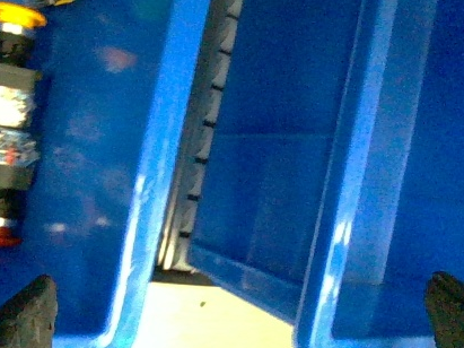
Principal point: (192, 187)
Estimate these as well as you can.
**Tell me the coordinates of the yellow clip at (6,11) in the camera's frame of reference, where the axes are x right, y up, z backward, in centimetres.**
(-11.3, 10.6, -27.1)

